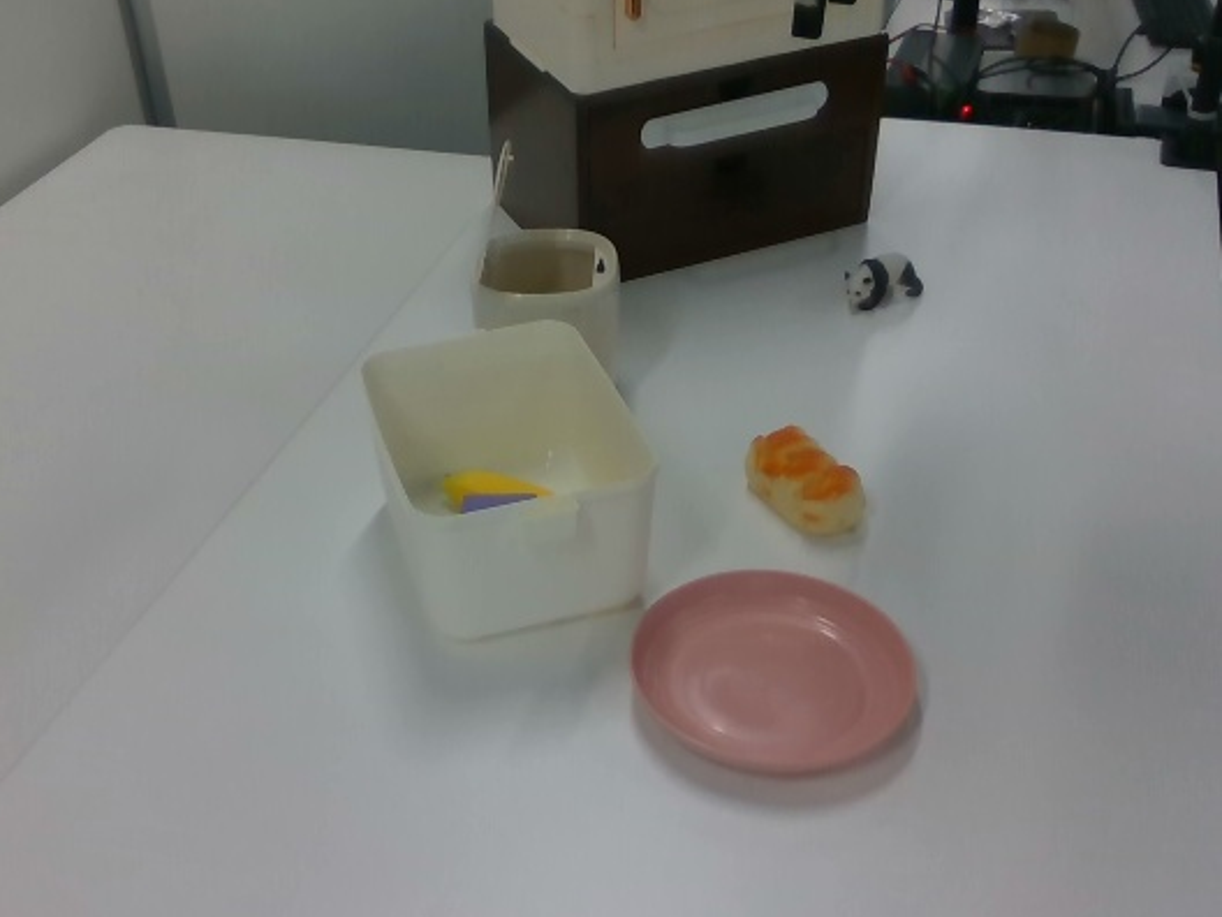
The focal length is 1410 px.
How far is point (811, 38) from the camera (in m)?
1.05
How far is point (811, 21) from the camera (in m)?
1.03
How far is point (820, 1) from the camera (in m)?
1.03
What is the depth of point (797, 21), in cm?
103.9
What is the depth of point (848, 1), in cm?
111.2
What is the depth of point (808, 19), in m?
1.03
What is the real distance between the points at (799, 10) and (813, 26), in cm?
1.7
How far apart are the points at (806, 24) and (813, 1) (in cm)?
1.8
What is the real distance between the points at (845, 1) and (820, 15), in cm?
9.4
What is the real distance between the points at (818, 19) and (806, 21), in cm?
0.9
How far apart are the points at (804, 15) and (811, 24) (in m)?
0.008
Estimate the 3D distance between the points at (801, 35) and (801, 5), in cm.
2.5
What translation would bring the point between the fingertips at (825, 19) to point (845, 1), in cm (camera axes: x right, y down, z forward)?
2.3, -2.4, 2.8
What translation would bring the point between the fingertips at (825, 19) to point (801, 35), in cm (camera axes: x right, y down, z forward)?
-2.6, 2.3, -3.4
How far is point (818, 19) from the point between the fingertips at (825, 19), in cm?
5.2
